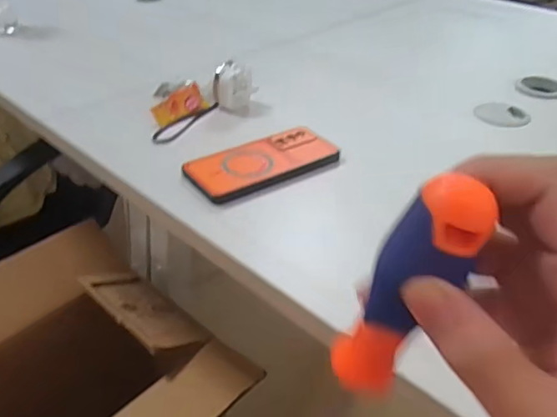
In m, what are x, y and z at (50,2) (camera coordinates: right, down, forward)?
(-0.438, -0.396, 1.007)

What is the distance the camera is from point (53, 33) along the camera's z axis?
1041mm

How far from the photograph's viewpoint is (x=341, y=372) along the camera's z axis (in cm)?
22.7

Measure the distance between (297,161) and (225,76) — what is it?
6.98 inches

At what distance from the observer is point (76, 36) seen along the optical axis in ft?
3.538

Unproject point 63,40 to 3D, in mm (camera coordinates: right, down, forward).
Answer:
(-436, -340, 1060)

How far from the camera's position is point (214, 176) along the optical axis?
54.1cm

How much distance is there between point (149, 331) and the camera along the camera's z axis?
0.675m

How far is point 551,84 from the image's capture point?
0.767 m

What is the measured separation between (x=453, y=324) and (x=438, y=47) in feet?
2.989

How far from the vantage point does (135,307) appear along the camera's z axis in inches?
28.47

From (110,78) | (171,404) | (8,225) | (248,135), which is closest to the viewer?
(171,404)

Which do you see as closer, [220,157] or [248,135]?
[220,157]

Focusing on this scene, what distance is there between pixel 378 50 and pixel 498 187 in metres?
0.849

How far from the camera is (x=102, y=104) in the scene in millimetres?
1167

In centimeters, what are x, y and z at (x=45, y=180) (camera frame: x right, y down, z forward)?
(-46.2, -5.5, 103.8)

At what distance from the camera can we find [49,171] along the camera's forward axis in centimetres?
105.7

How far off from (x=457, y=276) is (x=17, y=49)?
1044 millimetres

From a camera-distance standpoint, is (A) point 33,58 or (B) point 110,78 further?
(B) point 110,78

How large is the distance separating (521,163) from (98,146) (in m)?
1.108

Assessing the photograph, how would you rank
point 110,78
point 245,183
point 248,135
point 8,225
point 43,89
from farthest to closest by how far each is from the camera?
point 110,78, point 43,89, point 8,225, point 248,135, point 245,183

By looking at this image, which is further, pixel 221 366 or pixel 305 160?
pixel 221 366

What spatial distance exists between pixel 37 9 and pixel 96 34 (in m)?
0.137
